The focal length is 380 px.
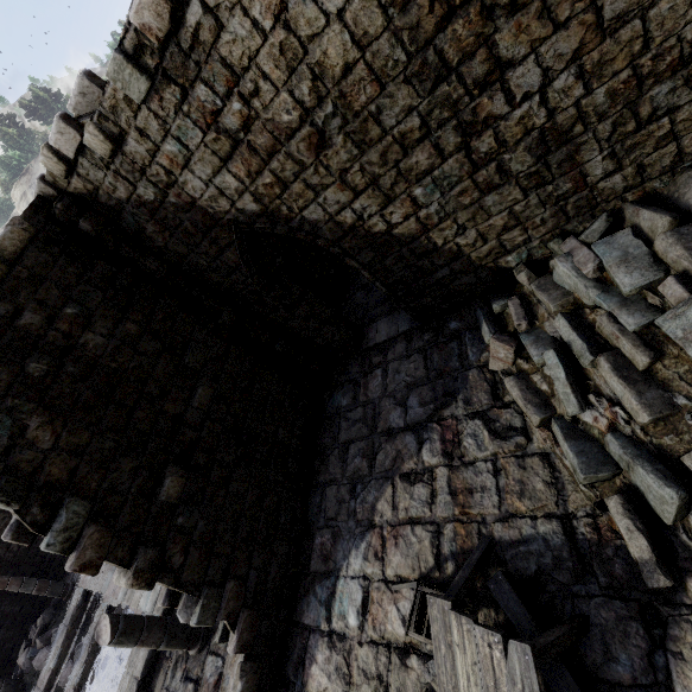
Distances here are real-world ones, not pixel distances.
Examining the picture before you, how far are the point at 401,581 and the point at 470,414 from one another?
113 inches

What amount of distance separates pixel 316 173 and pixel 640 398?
5.08 meters

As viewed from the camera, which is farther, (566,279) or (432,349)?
(432,349)

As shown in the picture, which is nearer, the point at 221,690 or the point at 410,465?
the point at 410,465

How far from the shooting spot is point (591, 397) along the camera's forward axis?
4.65m

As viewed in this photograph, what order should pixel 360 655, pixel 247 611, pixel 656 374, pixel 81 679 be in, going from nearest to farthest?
pixel 656 374, pixel 360 655, pixel 247 611, pixel 81 679

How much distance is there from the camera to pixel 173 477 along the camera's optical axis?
22.1 ft

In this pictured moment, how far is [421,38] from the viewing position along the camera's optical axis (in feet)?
13.5

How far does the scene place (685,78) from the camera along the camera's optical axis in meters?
4.08

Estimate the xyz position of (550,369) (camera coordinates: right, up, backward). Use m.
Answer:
(2.73, -0.32, -4.97)

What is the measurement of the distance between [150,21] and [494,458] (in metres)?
7.15

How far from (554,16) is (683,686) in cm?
659

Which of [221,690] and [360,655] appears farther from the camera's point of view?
[221,690]

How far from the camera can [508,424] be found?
5.84 metres

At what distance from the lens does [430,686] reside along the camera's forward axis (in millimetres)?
4966

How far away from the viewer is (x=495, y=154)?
5.07m

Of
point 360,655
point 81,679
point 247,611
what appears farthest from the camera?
point 81,679

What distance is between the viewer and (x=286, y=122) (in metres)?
5.07

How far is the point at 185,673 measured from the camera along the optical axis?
8878mm

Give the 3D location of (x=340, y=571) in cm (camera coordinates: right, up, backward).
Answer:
(-9, -415, -699)

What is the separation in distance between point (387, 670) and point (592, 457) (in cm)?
422

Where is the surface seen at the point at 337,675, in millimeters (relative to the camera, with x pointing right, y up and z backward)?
(-117, -5235, -6030)

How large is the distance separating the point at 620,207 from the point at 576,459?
12.3 feet
